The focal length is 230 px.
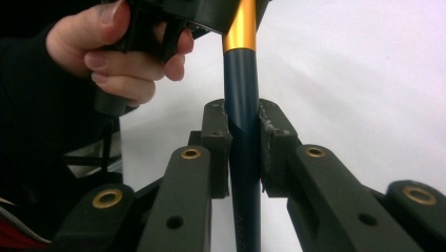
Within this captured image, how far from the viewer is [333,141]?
212mm

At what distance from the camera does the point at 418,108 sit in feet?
0.672

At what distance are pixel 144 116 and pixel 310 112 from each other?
236 millimetres

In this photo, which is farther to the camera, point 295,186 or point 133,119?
point 133,119

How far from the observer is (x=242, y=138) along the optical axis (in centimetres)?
9.3

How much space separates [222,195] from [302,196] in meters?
0.028

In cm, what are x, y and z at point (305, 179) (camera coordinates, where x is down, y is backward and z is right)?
(1.5, -6.6, 2.4)

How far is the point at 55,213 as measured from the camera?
0.294 metres

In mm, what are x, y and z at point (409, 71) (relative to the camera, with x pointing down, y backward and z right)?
(-57, -237, 196)

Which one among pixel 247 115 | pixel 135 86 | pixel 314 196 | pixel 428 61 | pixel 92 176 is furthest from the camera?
pixel 92 176

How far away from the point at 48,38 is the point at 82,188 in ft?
0.741

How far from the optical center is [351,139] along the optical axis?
20.7 cm

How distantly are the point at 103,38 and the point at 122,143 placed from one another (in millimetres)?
214

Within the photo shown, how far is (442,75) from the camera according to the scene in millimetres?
220

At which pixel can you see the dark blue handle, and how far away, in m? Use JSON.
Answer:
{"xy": [242, 130], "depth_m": 0.093}

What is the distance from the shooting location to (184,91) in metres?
0.353

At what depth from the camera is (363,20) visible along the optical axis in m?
0.329

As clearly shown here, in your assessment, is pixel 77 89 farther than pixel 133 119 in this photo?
No
